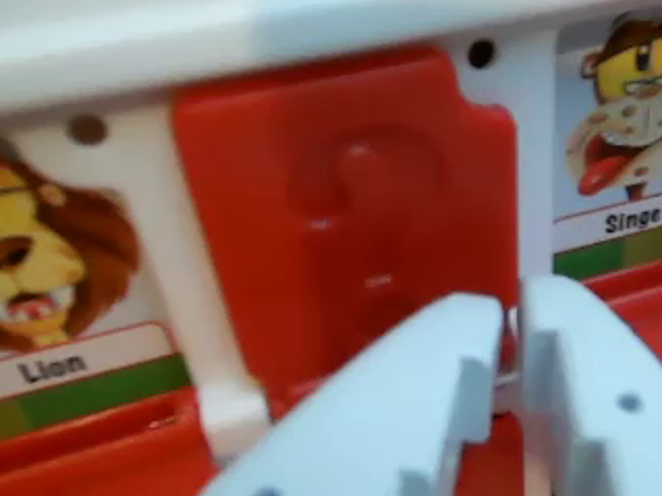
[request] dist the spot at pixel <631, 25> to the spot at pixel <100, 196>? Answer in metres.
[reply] They're about 0.05 metres apart.
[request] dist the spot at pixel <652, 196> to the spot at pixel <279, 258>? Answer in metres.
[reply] They're about 0.04 metres apart.
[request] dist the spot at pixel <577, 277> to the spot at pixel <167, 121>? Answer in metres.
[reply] They're about 0.05 metres apart.
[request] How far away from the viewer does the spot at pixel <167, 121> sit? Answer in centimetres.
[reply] Roughly 6 centimetres.
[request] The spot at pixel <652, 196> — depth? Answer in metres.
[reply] Roughly 0.08 metres from the viewpoint.
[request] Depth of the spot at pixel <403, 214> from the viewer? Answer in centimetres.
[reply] Around 6 centimetres.
